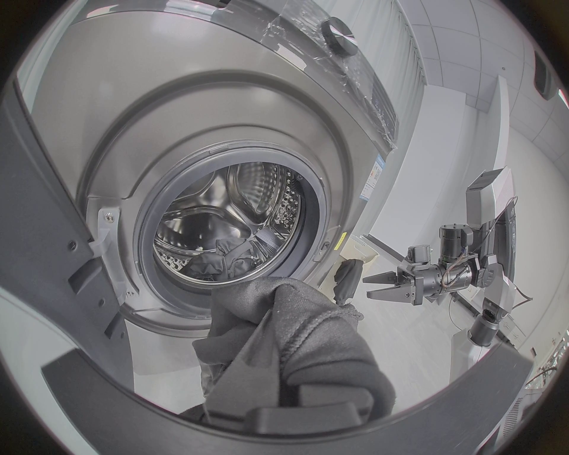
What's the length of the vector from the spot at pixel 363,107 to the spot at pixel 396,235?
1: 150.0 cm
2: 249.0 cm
2
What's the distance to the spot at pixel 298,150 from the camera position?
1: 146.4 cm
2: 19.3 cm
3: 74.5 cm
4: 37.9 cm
2
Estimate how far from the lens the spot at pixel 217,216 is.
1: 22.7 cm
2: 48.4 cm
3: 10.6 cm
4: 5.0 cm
2
